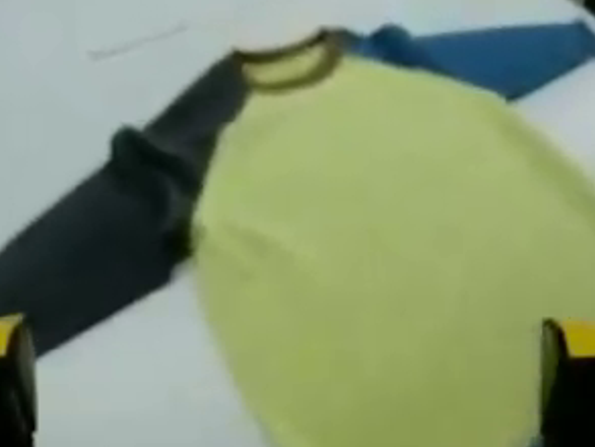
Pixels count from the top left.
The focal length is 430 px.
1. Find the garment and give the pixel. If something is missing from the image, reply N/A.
x=399, y=254
